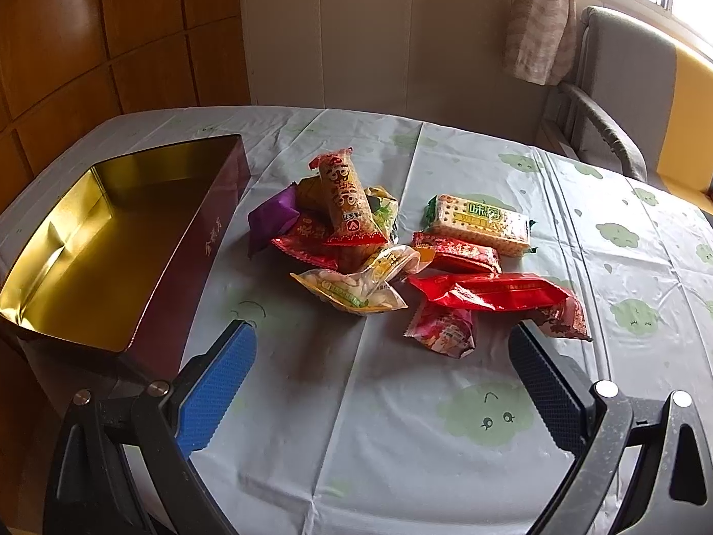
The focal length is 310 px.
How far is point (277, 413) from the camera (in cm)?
16.2
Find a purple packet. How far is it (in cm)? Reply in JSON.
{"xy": [272, 220], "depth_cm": 23.9}
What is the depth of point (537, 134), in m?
1.225
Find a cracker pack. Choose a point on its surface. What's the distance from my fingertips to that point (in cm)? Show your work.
Where the fingertips would meet: at (384, 315), depth ≈ 12.9 cm
Cracker pack: at (479, 226), depth ≈ 27.0 cm
Ahead = object depth − fingertip depth = 27.0 − 12.9 = 14.1 cm
Right of the fingertips ≈ 8.6 cm
Down from the fingertips ≈ -3.9 cm
Distance = √(ahead² + right² + down²) = √(14.1² + 8.6² + (-3.9)²) = 17.0 cm
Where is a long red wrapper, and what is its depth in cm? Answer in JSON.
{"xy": [490, 293], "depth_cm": 19.5}
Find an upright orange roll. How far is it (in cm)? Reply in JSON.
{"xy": [345, 196], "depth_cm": 24.1}
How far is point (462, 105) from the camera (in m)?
1.252
